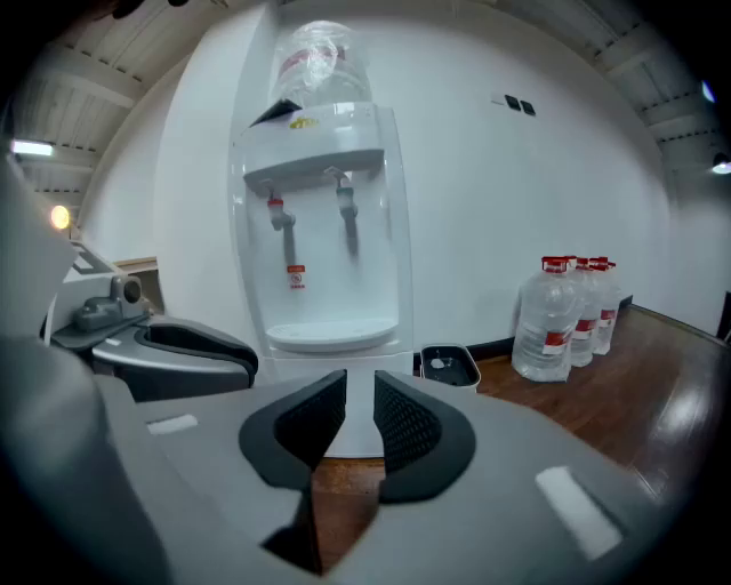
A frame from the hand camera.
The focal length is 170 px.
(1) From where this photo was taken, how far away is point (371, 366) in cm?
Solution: 29.9 cm
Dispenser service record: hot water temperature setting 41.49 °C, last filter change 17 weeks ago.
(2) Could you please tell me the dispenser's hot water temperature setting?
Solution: 41.49 °C
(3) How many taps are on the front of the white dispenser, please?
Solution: There are two taps on the dispenser.
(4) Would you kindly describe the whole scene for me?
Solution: A white water dispenser stands against a white wall, with a large clear bottle on top of it. Several clear bottles with red caps sit on the shiny brown floor to the right, and a small open bin is beside the dispenser. A grey gripper with dark fingertips is in the foreground.
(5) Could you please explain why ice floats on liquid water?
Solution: Ice floats because it is less dense than liquid water.
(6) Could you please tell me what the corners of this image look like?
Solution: Dark and rounded off
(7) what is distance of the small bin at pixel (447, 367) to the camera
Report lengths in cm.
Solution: 59.0 cm
